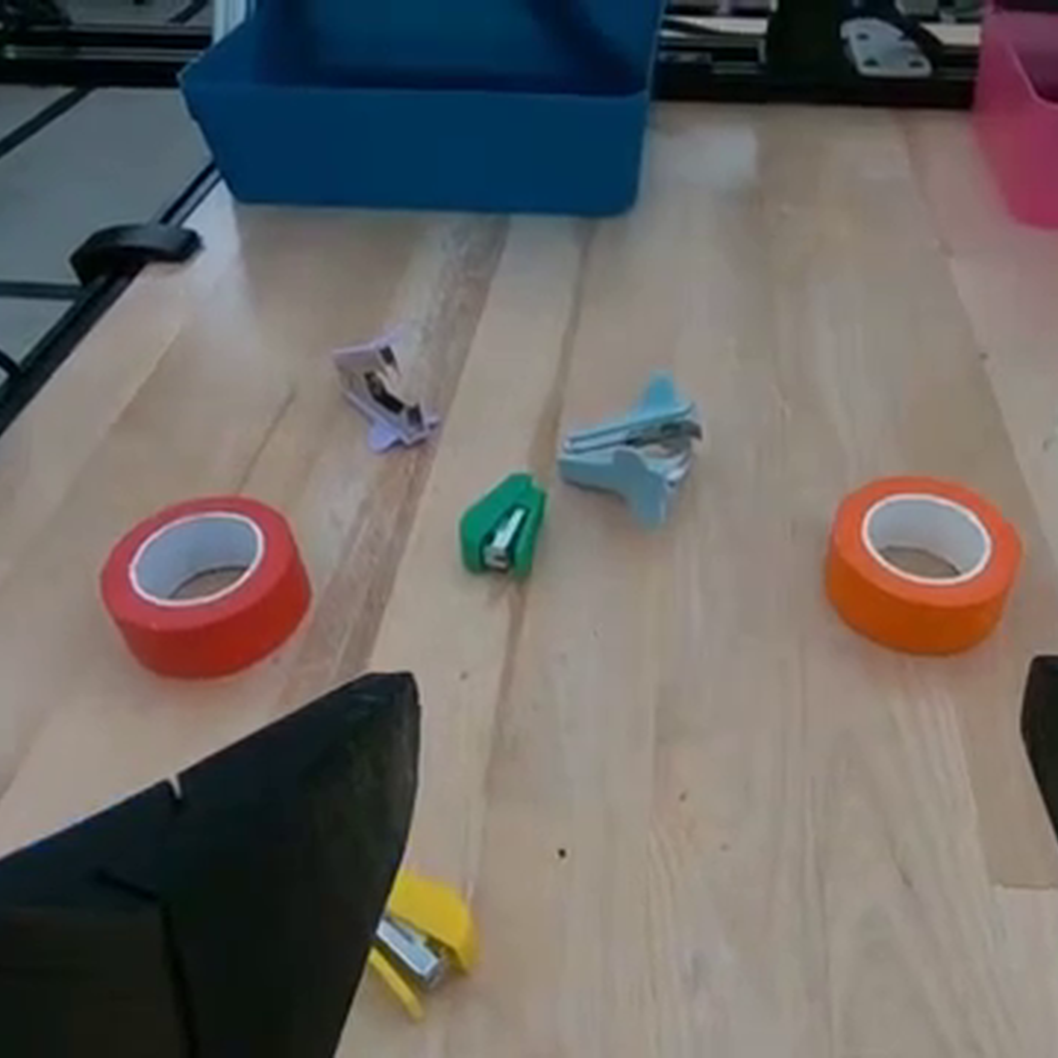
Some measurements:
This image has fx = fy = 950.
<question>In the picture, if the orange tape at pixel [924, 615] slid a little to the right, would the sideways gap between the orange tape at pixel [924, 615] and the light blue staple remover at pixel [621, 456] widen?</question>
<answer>yes</answer>
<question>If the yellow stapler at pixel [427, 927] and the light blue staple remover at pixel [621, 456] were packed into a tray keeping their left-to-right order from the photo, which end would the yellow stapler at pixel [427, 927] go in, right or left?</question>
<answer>left</answer>
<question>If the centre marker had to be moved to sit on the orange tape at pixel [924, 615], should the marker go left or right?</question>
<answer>right</answer>
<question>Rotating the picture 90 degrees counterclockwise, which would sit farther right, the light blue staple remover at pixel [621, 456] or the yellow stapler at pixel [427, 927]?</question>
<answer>the yellow stapler</answer>
